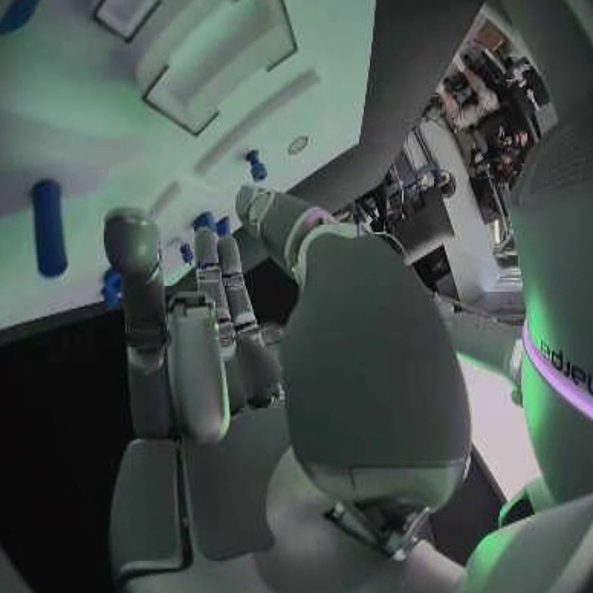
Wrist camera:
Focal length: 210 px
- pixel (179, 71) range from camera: 5.7 cm
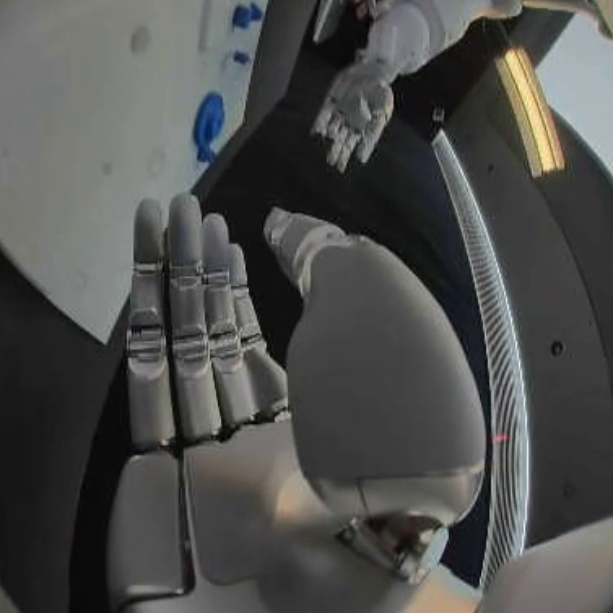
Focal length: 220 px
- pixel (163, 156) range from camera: 17.9 cm
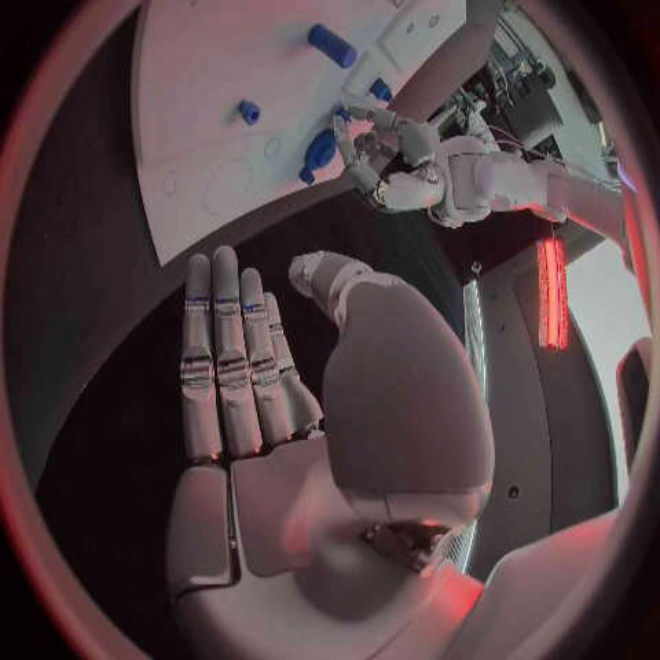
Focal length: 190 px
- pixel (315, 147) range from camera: 21.4 cm
